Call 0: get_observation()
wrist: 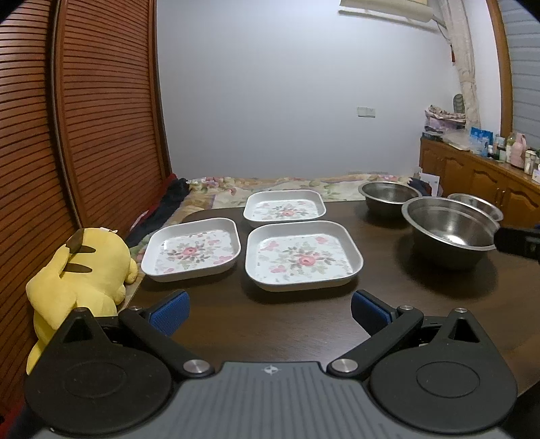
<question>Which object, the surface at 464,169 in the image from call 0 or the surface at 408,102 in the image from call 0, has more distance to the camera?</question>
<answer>the surface at 408,102 in the image from call 0</answer>
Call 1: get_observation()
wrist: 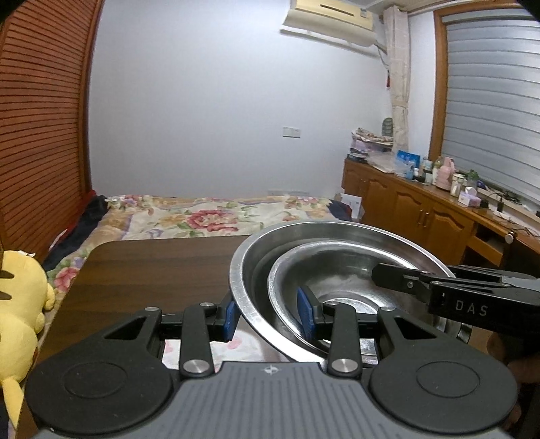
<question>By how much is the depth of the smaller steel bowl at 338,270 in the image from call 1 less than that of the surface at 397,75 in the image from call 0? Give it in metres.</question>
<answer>1.51 metres</answer>
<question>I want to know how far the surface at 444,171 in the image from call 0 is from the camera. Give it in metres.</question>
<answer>~1.66 metres</answer>
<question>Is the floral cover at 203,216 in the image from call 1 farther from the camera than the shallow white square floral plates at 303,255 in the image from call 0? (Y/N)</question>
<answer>Y</answer>
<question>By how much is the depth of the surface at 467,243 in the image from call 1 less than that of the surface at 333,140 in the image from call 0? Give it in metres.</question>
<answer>0.98 metres</answer>
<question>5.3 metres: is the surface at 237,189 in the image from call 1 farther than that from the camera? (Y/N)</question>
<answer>N</answer>
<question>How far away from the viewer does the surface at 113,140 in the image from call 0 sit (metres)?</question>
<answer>~0.80 metres</answer>
